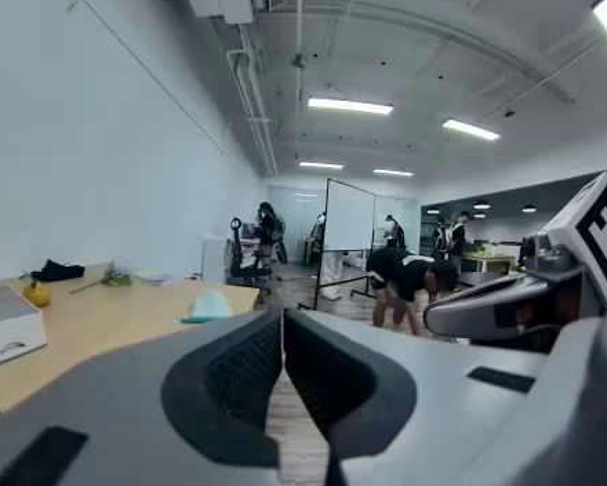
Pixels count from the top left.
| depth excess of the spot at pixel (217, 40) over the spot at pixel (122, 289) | 0.96 metres |
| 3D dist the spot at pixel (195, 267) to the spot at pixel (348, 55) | 3.71 metres |
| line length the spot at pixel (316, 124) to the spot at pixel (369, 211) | 2.92 metres |
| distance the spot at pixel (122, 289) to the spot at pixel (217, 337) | 1.00 metres |
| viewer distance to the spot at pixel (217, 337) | 0.08 metres |
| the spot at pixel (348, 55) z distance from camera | 2.34 metres |
